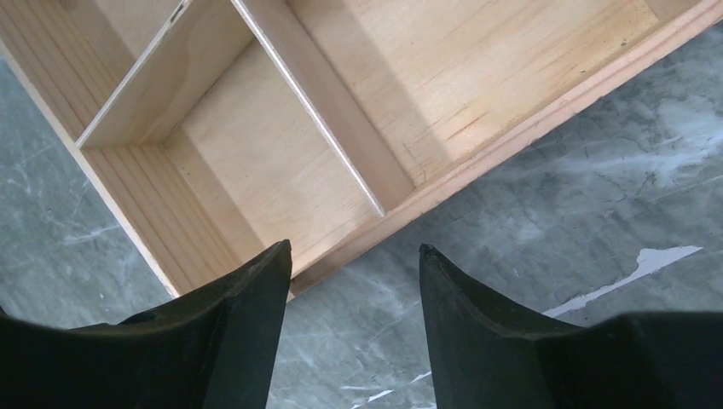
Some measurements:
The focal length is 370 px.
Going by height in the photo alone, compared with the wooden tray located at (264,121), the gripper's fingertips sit lower.
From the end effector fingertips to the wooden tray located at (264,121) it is 8.5 centimetres.
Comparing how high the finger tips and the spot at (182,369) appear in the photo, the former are higher.
